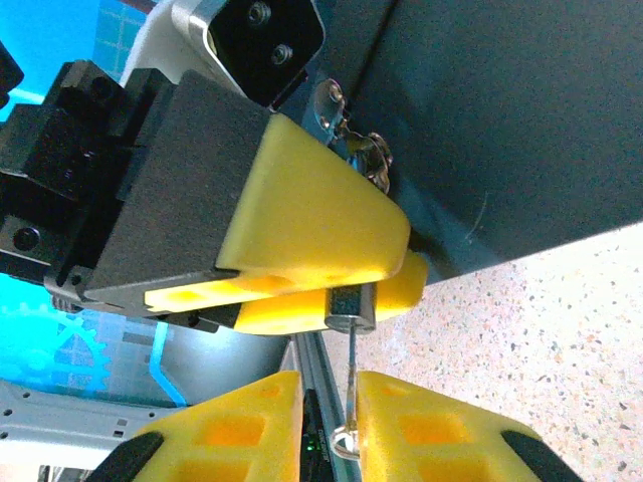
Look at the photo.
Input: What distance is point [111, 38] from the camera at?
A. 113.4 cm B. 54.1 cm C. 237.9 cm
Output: B
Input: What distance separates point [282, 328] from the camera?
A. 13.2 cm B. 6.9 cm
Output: A
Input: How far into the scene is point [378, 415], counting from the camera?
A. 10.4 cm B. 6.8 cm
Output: B
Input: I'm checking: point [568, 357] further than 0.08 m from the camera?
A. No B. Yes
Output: B
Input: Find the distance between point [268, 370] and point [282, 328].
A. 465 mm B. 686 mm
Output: B
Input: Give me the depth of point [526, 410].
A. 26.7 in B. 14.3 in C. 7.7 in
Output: C
